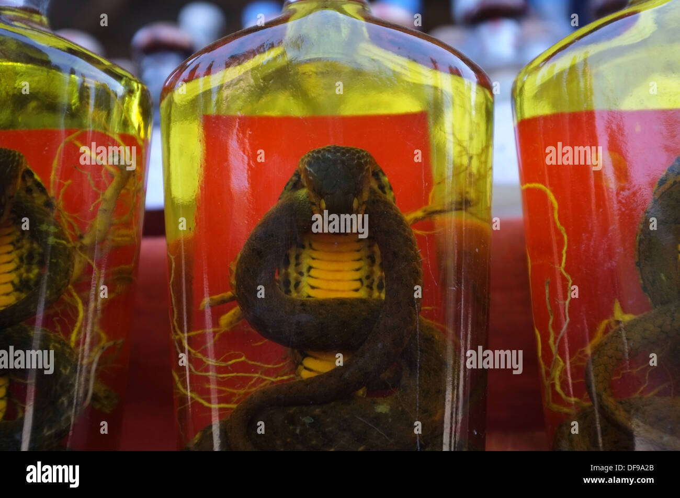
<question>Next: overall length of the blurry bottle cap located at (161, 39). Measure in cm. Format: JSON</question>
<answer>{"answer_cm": 2.9}</answer>
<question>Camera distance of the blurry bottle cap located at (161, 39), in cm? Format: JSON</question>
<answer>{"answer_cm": 56.0}</answer>
